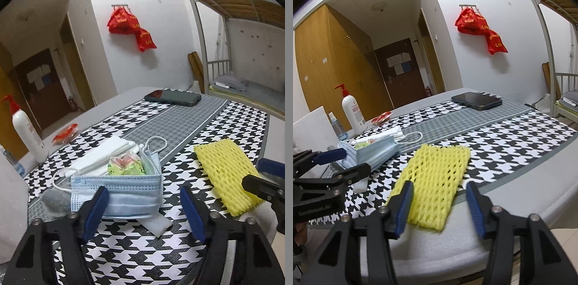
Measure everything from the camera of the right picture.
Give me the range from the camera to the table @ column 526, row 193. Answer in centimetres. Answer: 10.1 cm, roughly.
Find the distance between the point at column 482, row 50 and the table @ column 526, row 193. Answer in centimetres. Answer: It comes to 149.8 cm.
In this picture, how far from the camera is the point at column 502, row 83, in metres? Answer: It's about 1.318 m away.
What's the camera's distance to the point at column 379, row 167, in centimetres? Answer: 21.1 cm from the camera.
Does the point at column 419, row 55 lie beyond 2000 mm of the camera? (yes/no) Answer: Yes
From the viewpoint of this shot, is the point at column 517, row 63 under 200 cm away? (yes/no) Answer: Yes
